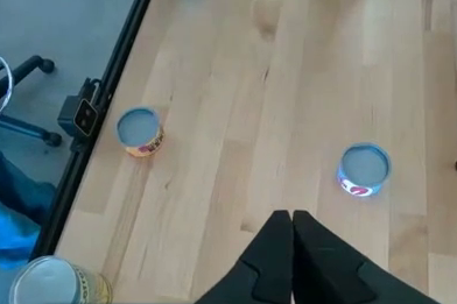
need width of the silver-topped can at (x=363, y=171)
Measure in m. Roughly is fine.
Answer:
0.06 m
What distance separates the silver-topped can at (x=363, y=171) from the camera (m)? Roughly is fine.
Answer:
0.49 m
what depth is the silver lid at (x=44, y=284) at
Measure in m. Roughly is fine.
Answer:
0.38 m
dist the silver lid at (x=44, y=284) to the silver-topped can at (x=363, y=171) (m)? Roughly is fine.
Answer:
0.39 m
